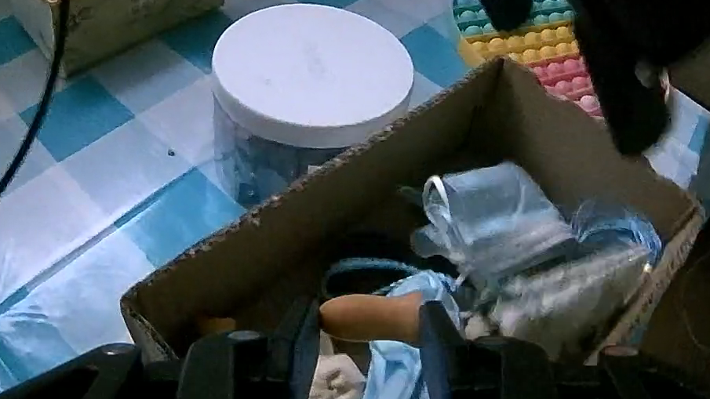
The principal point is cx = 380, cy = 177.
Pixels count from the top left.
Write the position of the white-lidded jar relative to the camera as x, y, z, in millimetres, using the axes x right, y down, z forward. (-30, -45, 266)
